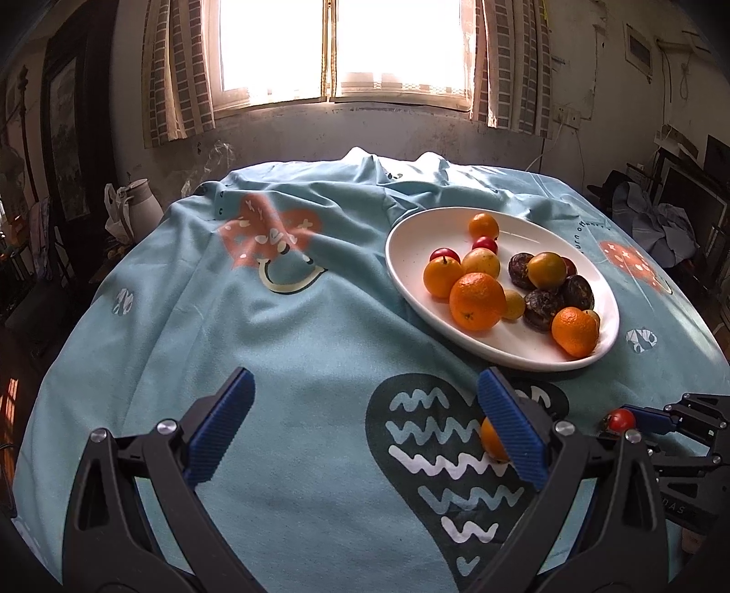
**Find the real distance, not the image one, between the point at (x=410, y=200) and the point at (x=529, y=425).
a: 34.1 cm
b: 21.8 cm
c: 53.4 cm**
a

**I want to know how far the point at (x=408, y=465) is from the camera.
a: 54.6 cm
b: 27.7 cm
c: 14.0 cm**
c

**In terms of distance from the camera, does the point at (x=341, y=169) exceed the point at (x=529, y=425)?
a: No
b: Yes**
b

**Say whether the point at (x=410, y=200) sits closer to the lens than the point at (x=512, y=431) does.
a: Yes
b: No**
b

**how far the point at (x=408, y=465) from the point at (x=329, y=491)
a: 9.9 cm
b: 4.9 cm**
b

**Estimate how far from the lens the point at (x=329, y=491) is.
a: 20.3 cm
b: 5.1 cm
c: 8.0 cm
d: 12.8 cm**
d

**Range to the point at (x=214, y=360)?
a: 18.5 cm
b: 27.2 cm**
a

